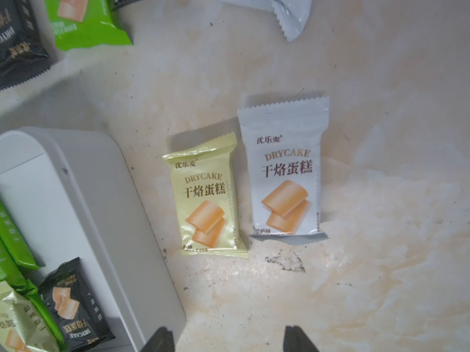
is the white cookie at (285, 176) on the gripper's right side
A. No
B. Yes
B
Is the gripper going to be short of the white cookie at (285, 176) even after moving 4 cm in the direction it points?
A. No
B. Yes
B
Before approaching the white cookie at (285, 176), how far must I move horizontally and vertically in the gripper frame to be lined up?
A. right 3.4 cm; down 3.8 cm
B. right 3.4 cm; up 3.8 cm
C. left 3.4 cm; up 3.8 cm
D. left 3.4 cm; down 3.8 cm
B
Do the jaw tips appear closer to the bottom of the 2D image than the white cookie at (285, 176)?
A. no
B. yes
B
